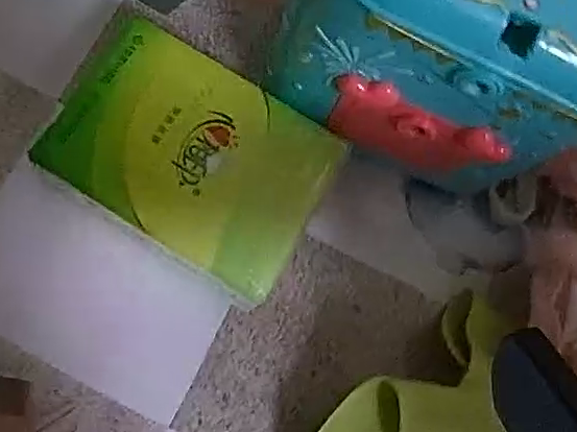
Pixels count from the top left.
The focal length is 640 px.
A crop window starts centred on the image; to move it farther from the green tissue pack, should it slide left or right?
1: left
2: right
2
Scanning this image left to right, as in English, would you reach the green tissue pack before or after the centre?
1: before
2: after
1
